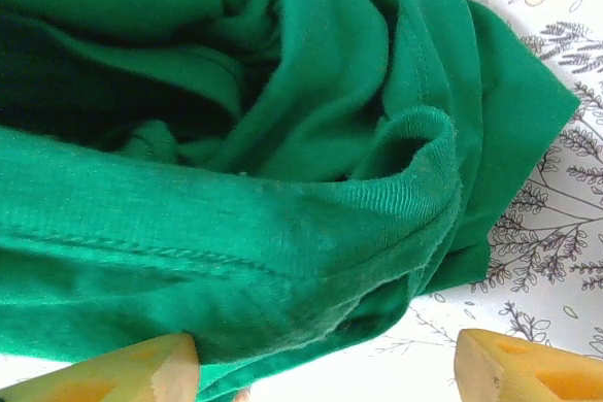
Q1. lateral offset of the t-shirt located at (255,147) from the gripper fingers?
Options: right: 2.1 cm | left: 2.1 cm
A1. left: 2.1 cm

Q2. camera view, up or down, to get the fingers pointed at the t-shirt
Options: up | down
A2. up

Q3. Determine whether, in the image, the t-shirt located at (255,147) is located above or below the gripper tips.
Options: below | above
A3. above

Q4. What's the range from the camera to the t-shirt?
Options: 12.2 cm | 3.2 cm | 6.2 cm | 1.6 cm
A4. 12.2 cm

